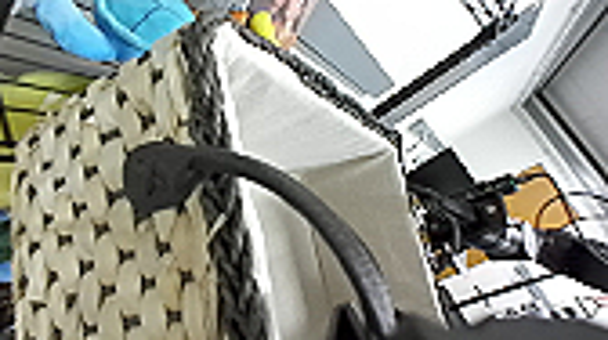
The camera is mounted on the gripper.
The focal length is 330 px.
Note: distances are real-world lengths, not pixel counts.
[request] how far is it the spot at (465, 95) to the spot at (490, 157)
Round it.
[reply] My estimate is 1.7m.
[request] Estimate the distance between the camera and the spot at (494, 157). Round it.
[reply] Maybe 3.7m.
[request] What's the camera depth reading for the spot at (566, 175)? Round it.
[reply] About 3.5m.
[request] What is the distance between the camera and the spot at (490, 132)? Round it.
[reply] Approximately 3.8m.
[request] Range to the spot at (490, 157)? Round it.
[reply] It's roughly 3.7m from the lens.
[request] Are the camera and the spot at (519, 66) less than 0.9m apart? (yes/no)
[reply] No
